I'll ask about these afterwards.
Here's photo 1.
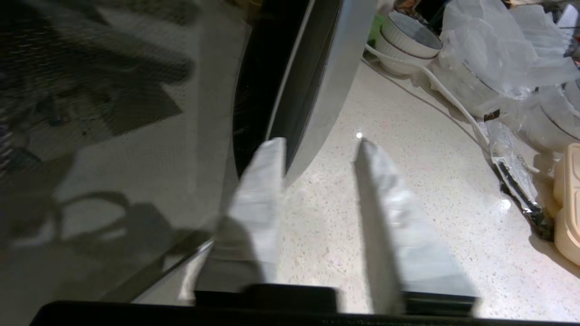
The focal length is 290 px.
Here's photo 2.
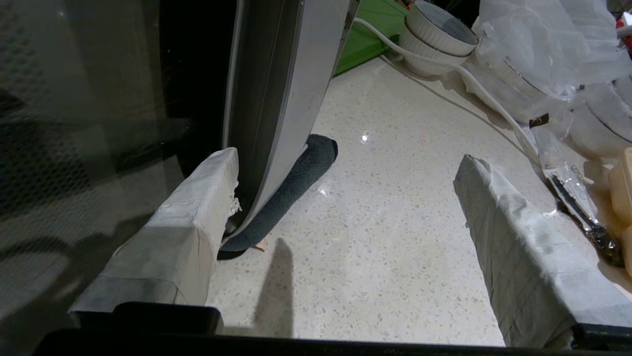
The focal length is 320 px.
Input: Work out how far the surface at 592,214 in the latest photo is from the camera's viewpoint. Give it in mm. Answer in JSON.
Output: {"result_mm": 397}
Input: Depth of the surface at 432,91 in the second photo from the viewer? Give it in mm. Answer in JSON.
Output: {"result_mm": 476}
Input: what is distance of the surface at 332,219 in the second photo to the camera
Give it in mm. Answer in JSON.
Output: {"result_mm": 284}
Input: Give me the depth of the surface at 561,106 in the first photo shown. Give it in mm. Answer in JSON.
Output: {"result_mm": 459}
